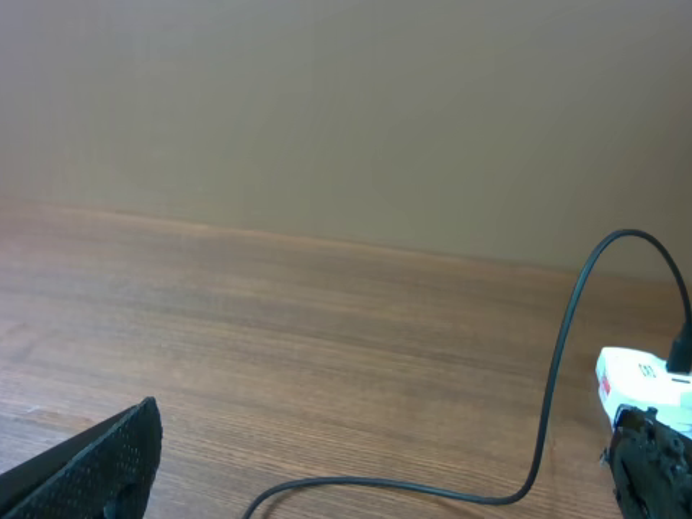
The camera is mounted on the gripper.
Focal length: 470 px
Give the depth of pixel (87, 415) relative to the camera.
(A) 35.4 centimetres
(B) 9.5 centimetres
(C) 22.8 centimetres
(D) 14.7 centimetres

A

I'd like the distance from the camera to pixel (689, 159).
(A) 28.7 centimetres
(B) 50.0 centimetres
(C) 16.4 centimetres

B

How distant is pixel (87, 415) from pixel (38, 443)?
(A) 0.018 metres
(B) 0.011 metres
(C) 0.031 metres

C

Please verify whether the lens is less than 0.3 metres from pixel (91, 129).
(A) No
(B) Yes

A

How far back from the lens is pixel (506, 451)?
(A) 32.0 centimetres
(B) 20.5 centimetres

A

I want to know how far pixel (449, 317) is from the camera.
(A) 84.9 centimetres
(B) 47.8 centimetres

B

